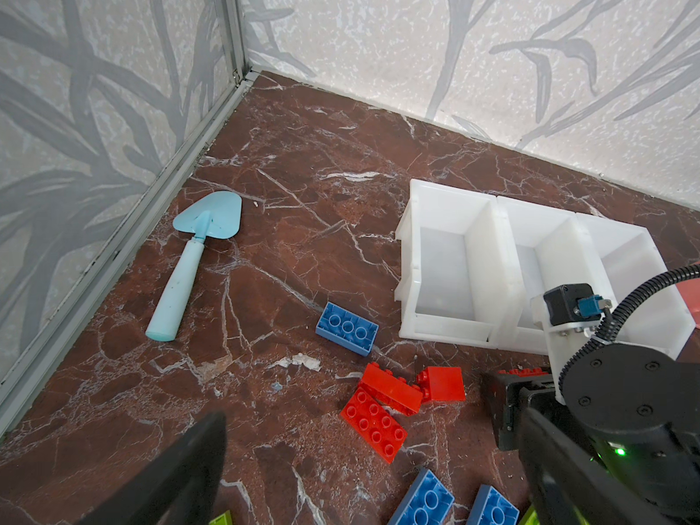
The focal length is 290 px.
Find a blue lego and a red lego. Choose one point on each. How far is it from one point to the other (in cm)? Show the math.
Blue lego: at (342, 327), depth ≈ 32.8 cm
Red lego: at (383, 432), depth ≈ 28.8 cm
Difference in the image plane ≈ 9.9 cm
Depth difference = 32.8 - 28.8 = 4.0 cm
Total distance = sqrt(difference in the image plane^2 + depth difference^2) = sqrt(9.9^2 + 4.0^2) = 10.7 cm
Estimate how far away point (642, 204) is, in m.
0.598
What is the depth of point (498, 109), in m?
0.584
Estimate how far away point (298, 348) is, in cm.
32.9
